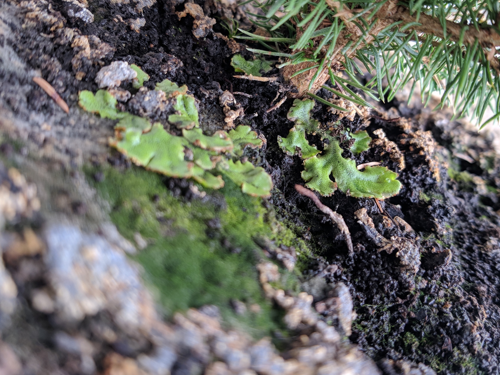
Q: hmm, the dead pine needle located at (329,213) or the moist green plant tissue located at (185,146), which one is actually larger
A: The moist green plant tissue.
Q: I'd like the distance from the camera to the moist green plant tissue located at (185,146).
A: 3 in.
